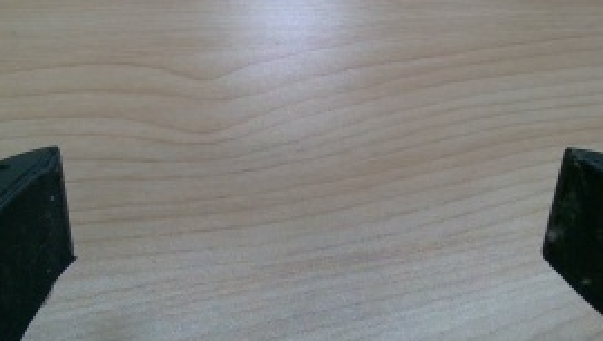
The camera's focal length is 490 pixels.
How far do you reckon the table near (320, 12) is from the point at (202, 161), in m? 0.099
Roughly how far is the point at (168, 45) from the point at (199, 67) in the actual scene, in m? 0.019
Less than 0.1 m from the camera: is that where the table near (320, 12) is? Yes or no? No.
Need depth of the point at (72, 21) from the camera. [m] 0.195
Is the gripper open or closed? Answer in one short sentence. The gripper is open.
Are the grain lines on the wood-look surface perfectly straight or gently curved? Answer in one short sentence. The grain lines are gently curved.
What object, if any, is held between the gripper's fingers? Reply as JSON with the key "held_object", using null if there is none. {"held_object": null}
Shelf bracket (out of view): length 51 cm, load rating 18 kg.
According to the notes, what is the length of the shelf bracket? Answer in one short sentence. The shelf bracket is 51 cm long.
